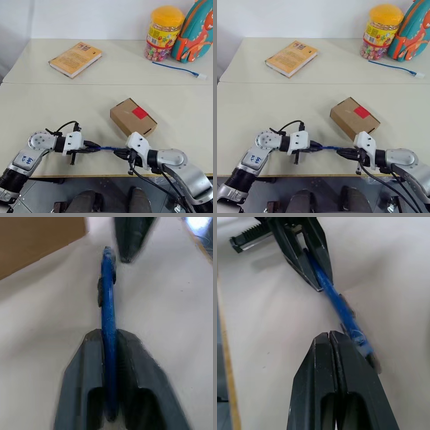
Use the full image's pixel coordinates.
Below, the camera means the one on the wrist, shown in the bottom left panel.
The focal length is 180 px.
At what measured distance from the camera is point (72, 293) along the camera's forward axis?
0.14 m

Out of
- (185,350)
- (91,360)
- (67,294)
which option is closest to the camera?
(91,360)

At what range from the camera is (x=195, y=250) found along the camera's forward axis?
0.508 ft

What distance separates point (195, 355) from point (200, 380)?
0.01 m

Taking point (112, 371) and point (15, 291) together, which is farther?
point (15, 291)

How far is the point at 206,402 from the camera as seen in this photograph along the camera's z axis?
8.7cm

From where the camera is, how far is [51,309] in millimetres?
129

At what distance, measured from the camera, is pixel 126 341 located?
7.7cm

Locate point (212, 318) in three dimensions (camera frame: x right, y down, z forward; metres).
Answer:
(0.066, -0.003, 0.113)

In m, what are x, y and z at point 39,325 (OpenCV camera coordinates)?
(-0.047, 0.001, 0.121)

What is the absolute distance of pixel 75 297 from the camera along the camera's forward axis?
0.436 ft

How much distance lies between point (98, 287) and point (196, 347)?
2.70 inches

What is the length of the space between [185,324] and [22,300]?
12.4 centimetres

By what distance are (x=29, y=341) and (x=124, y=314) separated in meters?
0.07

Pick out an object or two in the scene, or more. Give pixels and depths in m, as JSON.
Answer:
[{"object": "cutter", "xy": [108, 305], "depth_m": 0.100}]

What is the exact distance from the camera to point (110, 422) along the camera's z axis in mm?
76

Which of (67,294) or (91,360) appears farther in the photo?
(67,294)

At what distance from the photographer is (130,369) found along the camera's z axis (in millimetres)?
65
